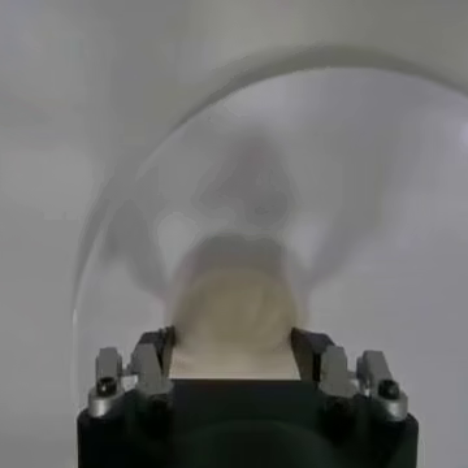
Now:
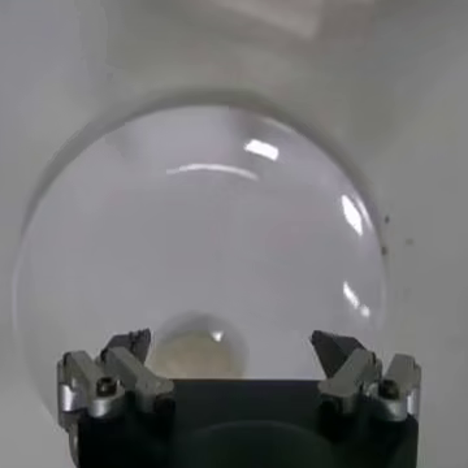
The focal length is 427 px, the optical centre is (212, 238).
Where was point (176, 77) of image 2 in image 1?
[265, 24]
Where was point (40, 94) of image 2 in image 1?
[83, 74]
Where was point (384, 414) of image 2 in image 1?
on the gripper
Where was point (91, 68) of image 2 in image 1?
[147, 28]
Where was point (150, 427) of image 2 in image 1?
on the gripper
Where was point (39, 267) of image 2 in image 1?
[109, 318]
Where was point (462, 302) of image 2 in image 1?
out of view
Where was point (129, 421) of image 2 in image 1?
on the gripper
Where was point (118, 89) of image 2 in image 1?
[188, 52]
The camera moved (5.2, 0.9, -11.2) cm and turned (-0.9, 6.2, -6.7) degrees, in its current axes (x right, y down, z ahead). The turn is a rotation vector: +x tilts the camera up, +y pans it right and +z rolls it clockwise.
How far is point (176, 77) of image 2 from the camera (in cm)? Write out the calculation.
Same point in image 1: (265, 24)
Lens distortion: small
With the camera's turn undone = (265, 24) rotated by (0.9, -6.2, 6.7) degrees = (244, 23)
Disparity in x = 244 - 176 = 68 px
Pixels from centre = 244 - 212 = 32 px
Depth = (focal length × move right - pixels from centre × move ahead) / disparity = (427 × 5.2 - 32 × (-11.2)) / 68 = (2220.4 - (-358.4)) / 68 = 2578.8 / 68 = 37.9 cm
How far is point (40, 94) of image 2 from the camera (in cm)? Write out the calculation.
Same point in image 1: (83, 74)
Lens distortion: small
With the camera's turn undone = (83, 74) rotated by (0.9, -6.2, 6.7) degrees = (51, 43)
Disparity in y = 43 - 94 = -51 px
Pixels from centre = 43 - 238 = -195 px
Depth = (focal length × move down - pixels from centre × move ahead) / disparity = (427 × 0.9 - (-195) × (-11.2)) / (-51) = (384.3 - 2184) / (-51) = -1799.7 / (-51) = 35.3 cm
